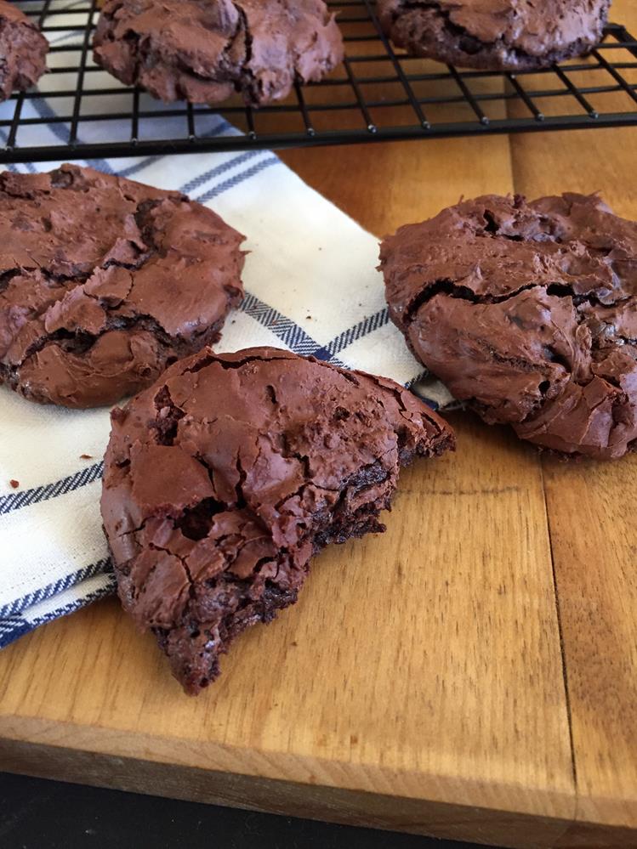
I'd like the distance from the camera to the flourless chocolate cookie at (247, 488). Maybe 26.6 cm.
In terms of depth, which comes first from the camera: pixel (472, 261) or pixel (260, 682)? The nearer one is pixel (260, 682).
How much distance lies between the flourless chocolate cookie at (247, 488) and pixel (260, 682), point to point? It comes to 4.4 cm.
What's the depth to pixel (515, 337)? Around 29.7 cm.
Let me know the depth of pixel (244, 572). About 25.8 cm from the camera.
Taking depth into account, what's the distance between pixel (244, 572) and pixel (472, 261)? ~10.8 cm
